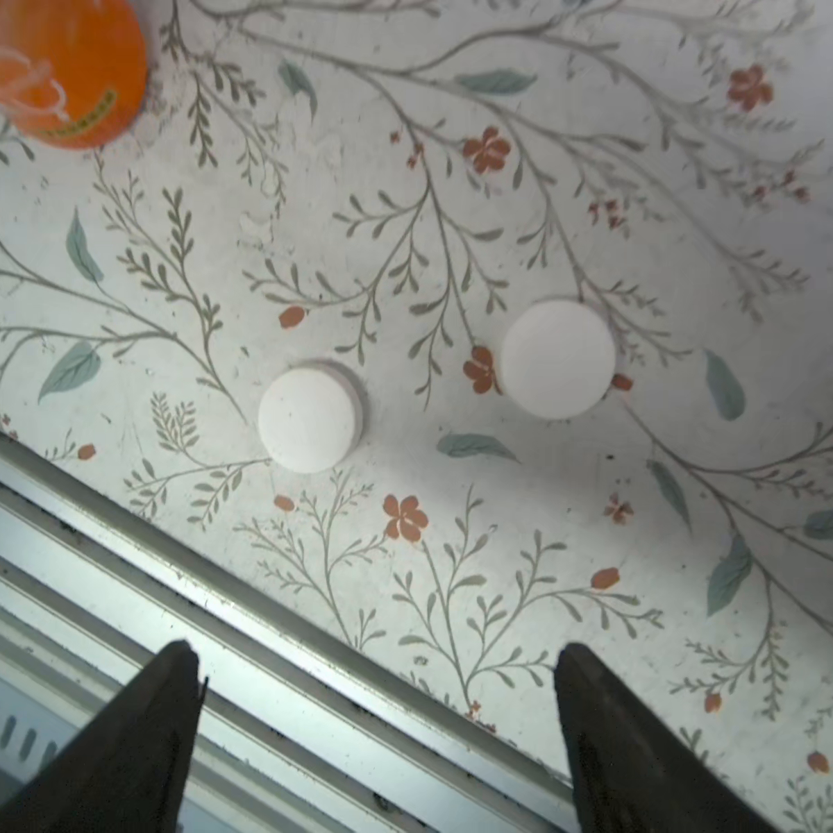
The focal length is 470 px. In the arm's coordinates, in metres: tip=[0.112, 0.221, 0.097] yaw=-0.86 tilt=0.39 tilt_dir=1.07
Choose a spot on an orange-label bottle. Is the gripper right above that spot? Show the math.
Orange-label bottle: pixel (51, 59)
Where the gripper would land: (413, 521)
Error right in the picture ≈ -0.113 m
Error up in the picture ≈ 0.148 m
Picture right, in the arm's axes = (cos(yaw), sin(yaw)) = (cos(-0.86), sin(-0.86)) = (0.652, -0.758)
Picture up, in the arm's axes = (-sin(yaw), cos(yaw)) = (0.758, 0.652)
Move = error right * picture right + error up * picture up = -0.113 * (0.652, -0.758) + 0.148 * (0.758, 0.652) = (0.039, 0.182) m
Target = tip + move = (0.112, 0.221) + (0.039, 0.182) = (0.151, 0.403) m
Length of the move = sqrt(0.039^2 + 0.182^2) = 0.186 m
Lined up (within 0.02 m)? 0.186 >= 0.02, so no
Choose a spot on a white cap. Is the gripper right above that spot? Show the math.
White cap: pixel (310, 411)
Where the gripper would land: (413, 521)
Error right in the picture ≈ -0.039 m
Error up in the picture ≈ 0.041 m
Picture right, in the arm's axes = (cos(yaw), sin(yaw)) = (cos(-0.86), sin(-0.86)) = (0.652, -0.758)
Picture up, in the arm's axes = (-sin(yaw), cos(yaw)) = (0.758, 0.652)
Move = error right * picture right + error up * picture up = -0.039 * (0.652, -0.758) + 0.041 * (0.758, 0.652) = (0.006, 0.056) m
Target = tip + move = (0.112, 0.221) + (0.006, 0.056) = (0.118, 0.277) m
Length of the move = sqrt(0.006^2 + 0.056^2) = 0.056 m
Lined up (within 0.02 m)? 0.056 >= 0.02, so no
